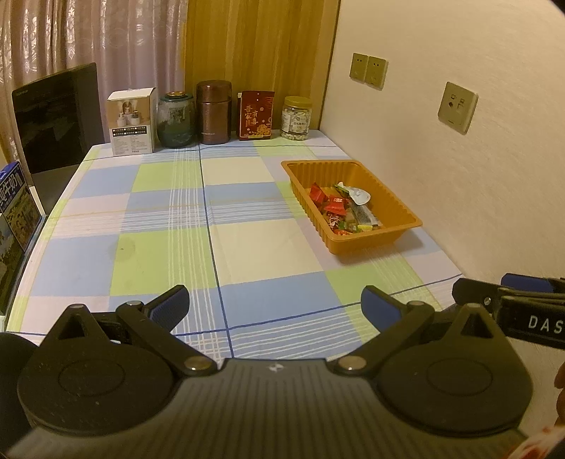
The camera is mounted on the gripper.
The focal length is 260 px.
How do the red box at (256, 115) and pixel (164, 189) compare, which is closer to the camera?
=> pixel (164, 189)
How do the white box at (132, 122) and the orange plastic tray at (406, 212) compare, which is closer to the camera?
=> orange plastic tray
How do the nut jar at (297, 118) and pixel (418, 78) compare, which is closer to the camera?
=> pixel (418, 78)
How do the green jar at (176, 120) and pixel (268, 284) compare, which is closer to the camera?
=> pixel (268, 284)
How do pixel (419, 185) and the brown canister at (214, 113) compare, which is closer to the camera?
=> pixel (419, 185)
